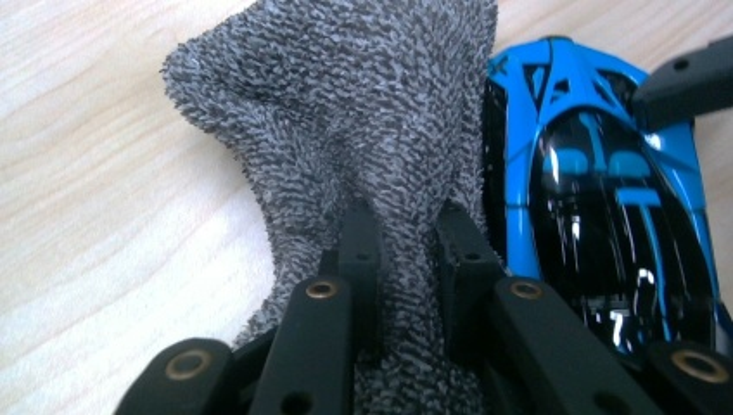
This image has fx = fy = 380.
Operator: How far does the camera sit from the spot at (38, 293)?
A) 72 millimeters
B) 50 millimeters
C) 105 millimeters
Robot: C)
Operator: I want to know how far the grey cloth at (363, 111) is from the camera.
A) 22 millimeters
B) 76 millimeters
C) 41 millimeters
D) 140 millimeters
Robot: B)
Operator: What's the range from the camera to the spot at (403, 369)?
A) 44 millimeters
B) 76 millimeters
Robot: B)
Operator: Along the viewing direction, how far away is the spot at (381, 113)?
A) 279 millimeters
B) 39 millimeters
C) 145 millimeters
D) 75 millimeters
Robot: D)
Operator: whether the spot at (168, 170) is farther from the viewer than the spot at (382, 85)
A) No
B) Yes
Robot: B)
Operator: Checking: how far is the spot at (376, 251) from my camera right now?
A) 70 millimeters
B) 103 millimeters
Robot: A)
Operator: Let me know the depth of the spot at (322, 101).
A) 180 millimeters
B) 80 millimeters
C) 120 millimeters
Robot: B)
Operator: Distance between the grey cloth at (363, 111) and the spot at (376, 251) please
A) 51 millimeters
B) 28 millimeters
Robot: B)
